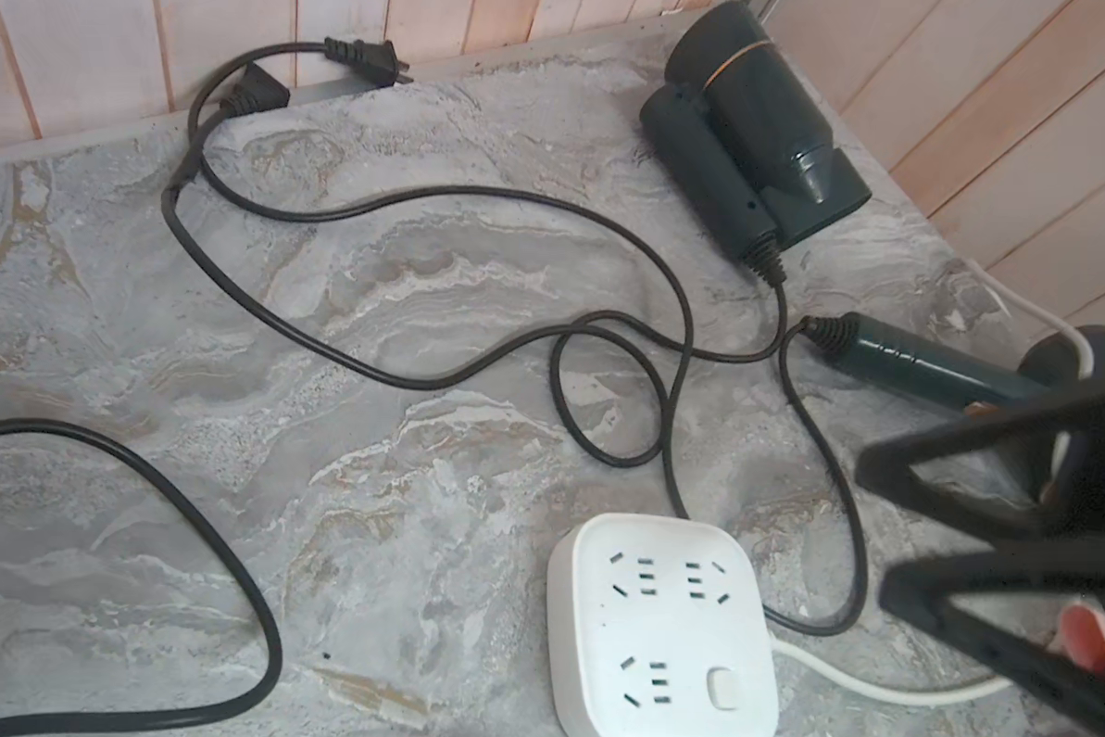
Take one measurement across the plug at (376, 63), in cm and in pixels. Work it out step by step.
Physical size ≈ 4.5 cm
Endpoints: (334, 61), (408, 65)
Size in the image = √((408 - 334)² + (65 - 61)²) = 74 px
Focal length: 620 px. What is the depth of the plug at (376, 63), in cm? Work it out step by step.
Depth = focal length × physical size / size in the image = 620 × 4.5 / 74 = 37.7 cm
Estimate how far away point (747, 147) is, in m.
0.407
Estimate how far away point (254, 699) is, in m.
0.232
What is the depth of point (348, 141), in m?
0.354
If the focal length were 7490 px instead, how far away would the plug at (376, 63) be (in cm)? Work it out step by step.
Depth = focal length × physical size / size in the image = 7490 × 4.5 / 74 = 455.5 cm
